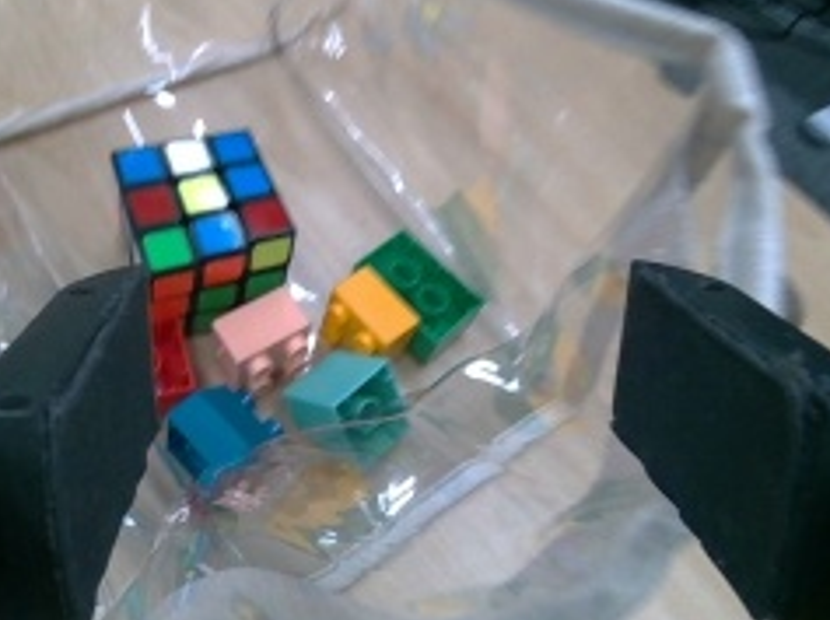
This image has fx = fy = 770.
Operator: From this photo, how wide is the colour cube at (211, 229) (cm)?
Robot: I'd put it at 6 cm.
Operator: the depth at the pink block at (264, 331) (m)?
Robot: 0.28 m from the camera.
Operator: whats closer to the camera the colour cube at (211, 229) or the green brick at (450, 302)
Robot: Pretty sure it's the colour cube.
